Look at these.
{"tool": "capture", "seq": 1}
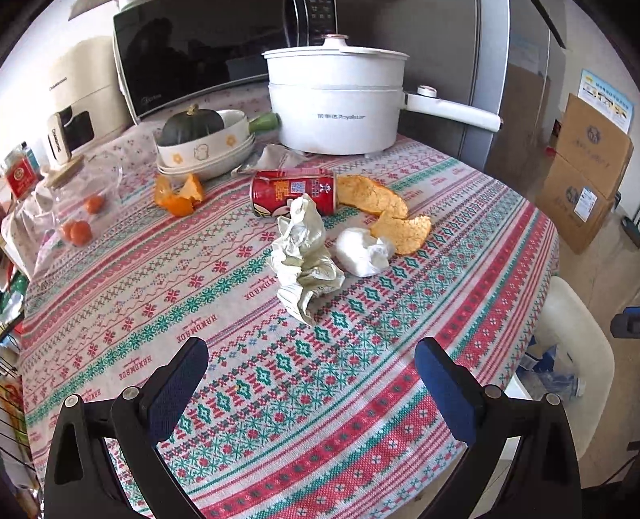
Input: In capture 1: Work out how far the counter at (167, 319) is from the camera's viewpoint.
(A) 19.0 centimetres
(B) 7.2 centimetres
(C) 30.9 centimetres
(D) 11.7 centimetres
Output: A
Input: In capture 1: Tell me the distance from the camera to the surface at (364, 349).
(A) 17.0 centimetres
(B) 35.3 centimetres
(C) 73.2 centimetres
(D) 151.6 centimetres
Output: A
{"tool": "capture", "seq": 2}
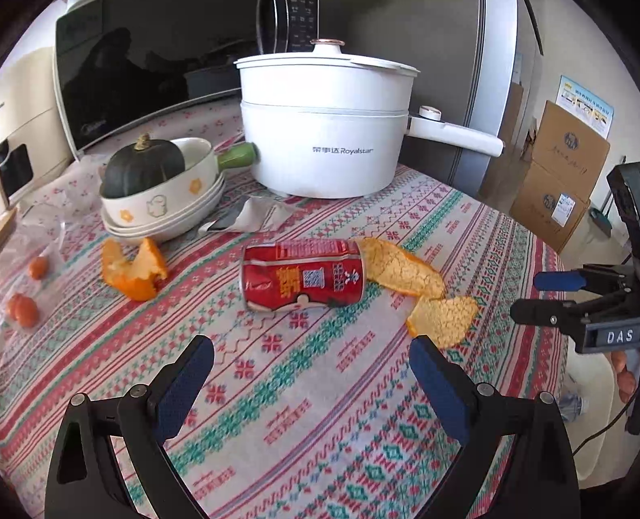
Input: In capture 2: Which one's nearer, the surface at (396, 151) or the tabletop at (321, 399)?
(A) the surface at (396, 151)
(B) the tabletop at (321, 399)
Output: B
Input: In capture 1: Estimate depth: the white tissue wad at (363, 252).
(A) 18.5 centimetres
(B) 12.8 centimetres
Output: A
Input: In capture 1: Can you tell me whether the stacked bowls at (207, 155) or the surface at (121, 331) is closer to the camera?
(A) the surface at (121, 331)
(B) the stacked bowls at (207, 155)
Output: A
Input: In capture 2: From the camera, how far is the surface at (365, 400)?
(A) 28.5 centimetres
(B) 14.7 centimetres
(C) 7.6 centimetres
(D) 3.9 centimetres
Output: B
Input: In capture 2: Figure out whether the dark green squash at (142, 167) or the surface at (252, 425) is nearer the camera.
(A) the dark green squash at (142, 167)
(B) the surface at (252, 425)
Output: B
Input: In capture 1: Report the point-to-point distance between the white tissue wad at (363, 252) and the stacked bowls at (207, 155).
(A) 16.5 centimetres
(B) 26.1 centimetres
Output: B
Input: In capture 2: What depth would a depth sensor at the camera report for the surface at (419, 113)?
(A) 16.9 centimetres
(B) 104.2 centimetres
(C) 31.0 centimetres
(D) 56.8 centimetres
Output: C
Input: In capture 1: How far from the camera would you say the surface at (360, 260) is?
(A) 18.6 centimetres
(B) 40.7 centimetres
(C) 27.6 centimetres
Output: A
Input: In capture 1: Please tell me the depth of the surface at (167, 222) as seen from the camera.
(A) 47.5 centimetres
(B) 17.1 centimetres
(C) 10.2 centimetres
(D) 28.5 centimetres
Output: D
